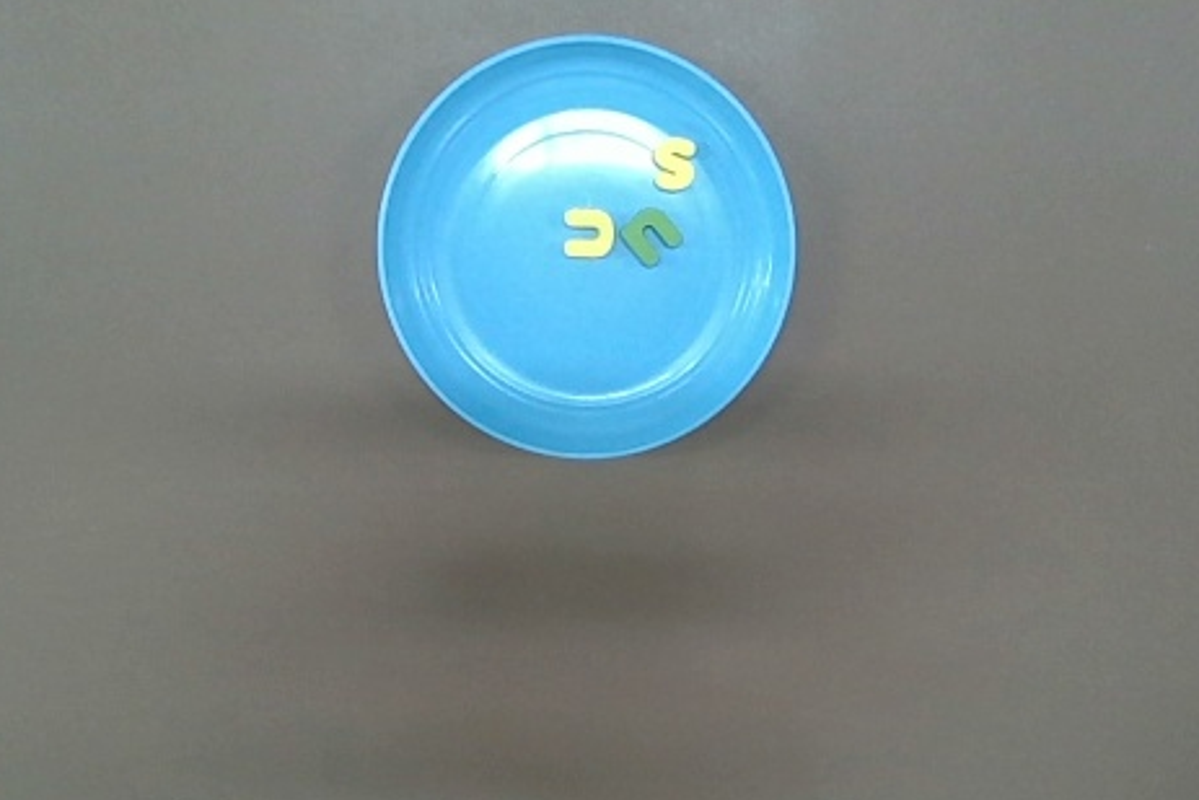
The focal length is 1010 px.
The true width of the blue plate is 19.6 centimeters.
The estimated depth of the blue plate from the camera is 48.8 centimeters.
